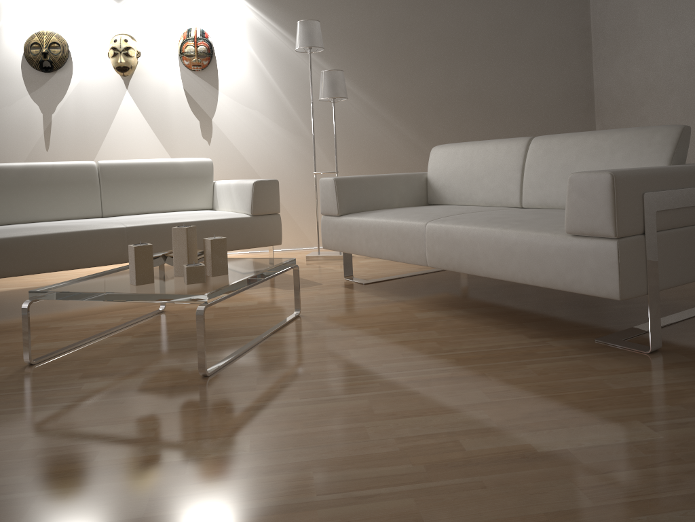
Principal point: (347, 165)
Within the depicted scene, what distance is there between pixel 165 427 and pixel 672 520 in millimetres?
1109

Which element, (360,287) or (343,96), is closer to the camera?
(360,287)

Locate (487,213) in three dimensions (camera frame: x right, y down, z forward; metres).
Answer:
(0.61, 0.21, 2.58)

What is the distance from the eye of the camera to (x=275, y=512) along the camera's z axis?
3.56 ft

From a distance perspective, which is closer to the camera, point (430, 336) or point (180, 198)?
point (430, 336)

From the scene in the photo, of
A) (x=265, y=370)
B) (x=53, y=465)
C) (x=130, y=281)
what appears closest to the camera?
(x=53, y=465)

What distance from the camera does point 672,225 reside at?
1.95 m

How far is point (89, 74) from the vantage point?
4.49m

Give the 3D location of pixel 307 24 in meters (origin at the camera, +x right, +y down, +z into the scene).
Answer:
(-0.28, -0.97, 4.11)

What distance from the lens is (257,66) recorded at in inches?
183

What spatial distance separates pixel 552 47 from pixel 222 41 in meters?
2.72

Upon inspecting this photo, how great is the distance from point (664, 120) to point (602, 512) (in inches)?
147

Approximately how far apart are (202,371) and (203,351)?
63 millimetres

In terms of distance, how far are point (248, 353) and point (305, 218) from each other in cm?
266

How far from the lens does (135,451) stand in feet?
4.44

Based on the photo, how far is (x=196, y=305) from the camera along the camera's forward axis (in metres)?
2.85

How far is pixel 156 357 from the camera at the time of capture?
2.05m

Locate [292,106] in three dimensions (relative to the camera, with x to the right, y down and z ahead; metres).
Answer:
(-0.43, -0.47, 4.69)

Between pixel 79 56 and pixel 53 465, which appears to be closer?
pixel 53 465

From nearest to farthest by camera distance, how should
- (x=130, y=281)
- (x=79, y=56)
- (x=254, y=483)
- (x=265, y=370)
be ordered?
(x=254, y=483) → (x=265, y=370) → (x=130, y=281) → (x=79, y=56)

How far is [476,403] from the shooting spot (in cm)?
154

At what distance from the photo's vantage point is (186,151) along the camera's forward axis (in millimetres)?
4577

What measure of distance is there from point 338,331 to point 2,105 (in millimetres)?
3464
